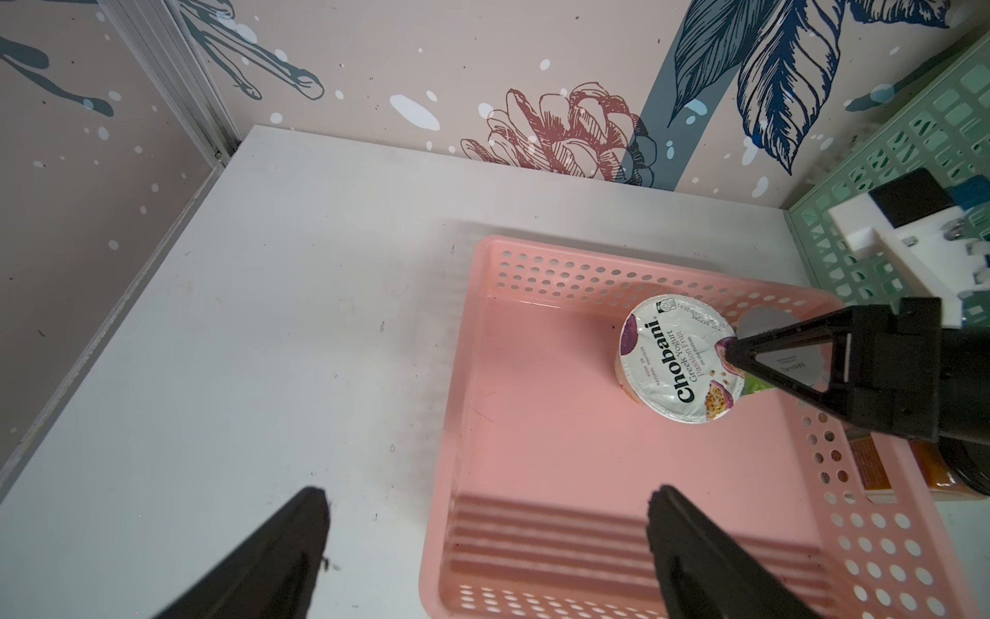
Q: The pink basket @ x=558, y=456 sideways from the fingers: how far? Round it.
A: 6cm to the right
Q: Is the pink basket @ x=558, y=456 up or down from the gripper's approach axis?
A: down
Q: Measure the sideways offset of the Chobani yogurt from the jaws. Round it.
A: 15cm to the right
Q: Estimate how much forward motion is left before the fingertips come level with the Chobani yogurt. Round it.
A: about 16cm
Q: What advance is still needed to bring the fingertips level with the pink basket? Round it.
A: about 15cm
